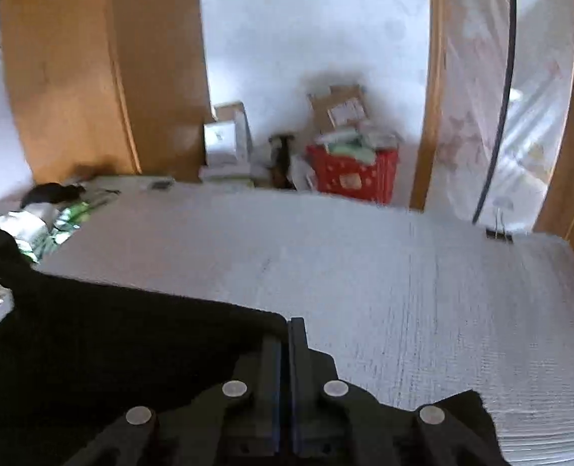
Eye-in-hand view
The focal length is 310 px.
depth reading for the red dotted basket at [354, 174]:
107.9 centimeters
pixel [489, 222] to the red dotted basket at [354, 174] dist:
115.4 centimeters
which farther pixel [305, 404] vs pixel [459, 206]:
pixel [459, 206]
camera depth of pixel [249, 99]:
132.3 centimeters
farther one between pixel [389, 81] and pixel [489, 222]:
pixel [489, 222]
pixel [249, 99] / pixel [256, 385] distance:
141.3 centimeters
